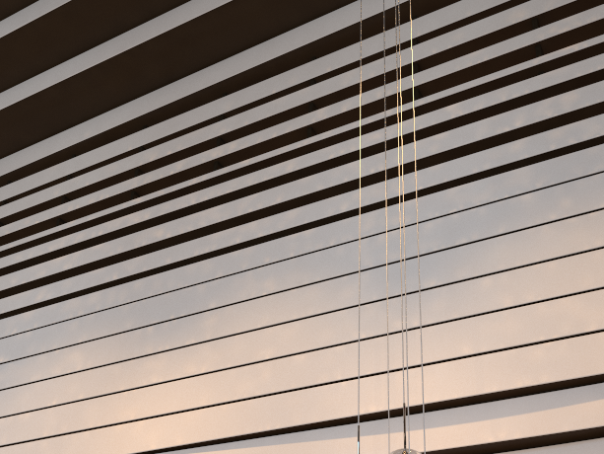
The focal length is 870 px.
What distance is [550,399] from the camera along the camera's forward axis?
3281 mm

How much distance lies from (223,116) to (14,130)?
5.36ft

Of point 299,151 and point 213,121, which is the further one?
point 213,121

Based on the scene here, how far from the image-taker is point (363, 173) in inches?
170

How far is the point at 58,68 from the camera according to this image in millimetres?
5677

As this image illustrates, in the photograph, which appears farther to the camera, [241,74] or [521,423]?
[241,74]

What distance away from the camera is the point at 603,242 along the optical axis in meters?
3.51

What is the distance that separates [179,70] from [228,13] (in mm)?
531

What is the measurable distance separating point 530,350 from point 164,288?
1.97 m

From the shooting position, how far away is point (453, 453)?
3.39 metres

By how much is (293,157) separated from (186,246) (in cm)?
74

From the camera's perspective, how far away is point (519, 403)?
3.33 metres

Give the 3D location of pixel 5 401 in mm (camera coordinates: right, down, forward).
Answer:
(-1640, 947, 4615)

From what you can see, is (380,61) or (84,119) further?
(84,119)

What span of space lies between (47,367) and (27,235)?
1.35 m

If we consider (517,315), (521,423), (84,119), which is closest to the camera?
(521,423)

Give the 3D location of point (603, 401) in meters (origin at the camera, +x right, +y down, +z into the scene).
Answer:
(1.08, 0.63, 3.18)

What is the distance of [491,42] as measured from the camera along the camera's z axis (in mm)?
4618

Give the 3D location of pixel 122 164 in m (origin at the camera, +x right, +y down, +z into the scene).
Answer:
(-1.12, -0.39, 5.46)

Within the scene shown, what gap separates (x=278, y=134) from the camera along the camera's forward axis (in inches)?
192

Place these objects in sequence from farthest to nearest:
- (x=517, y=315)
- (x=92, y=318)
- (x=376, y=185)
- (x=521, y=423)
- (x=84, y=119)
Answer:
(x=84, y=119) → (x=92, y=318) → (x=376, y=185) → (x=517, y=315) → (x=521, y=423)

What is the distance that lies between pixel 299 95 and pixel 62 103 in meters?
1.70

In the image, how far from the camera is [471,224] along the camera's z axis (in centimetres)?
385
